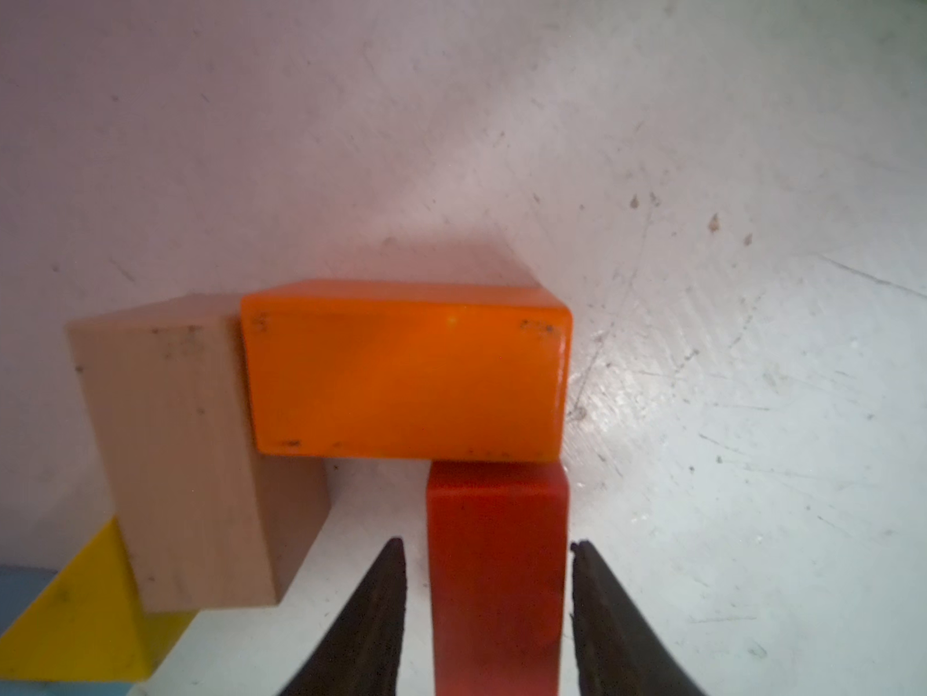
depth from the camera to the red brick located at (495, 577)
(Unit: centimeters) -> 7.8 cm
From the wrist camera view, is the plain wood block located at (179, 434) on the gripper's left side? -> yes
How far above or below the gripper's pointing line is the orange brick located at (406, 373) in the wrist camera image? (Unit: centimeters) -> up: 5.1 cm
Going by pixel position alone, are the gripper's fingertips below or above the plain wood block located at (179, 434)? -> below
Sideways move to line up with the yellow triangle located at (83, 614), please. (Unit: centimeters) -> left: 8.7 cm
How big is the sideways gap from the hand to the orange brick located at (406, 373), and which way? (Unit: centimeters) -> left: 1.5 cm
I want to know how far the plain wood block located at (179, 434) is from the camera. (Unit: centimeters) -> 7.5 cm
